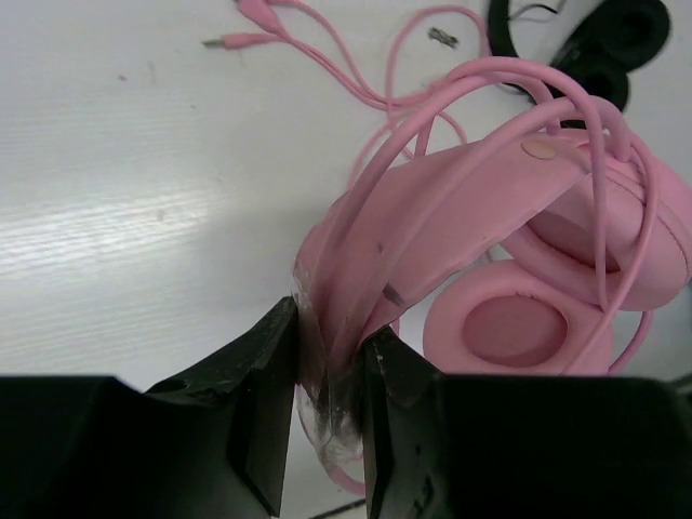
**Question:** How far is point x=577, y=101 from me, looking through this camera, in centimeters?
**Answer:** 12.8

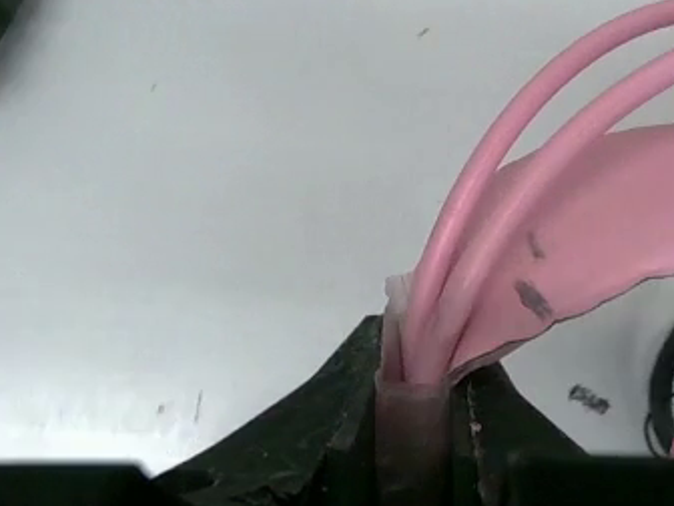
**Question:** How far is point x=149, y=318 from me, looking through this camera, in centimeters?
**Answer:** 47.4

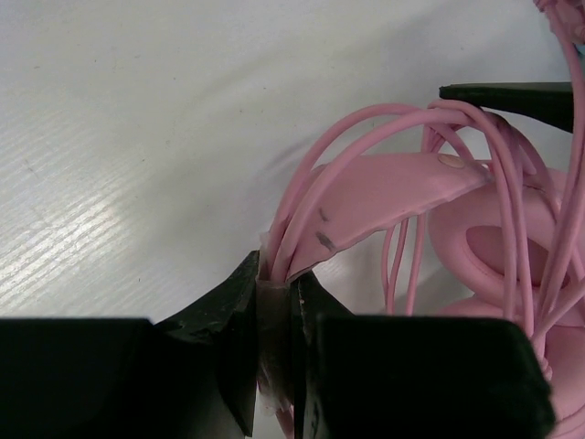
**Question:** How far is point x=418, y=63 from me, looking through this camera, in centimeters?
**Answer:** 30.5

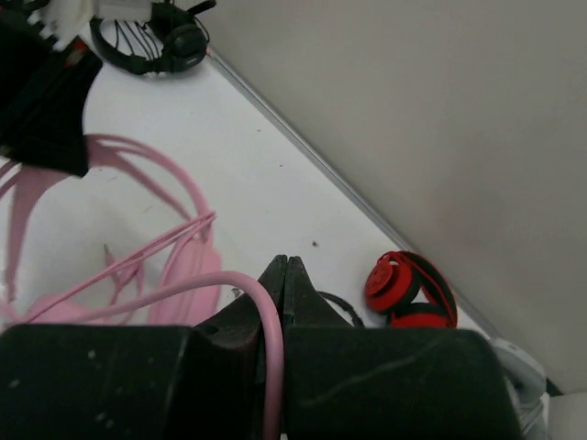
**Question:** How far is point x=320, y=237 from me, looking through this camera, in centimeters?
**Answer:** 61.5

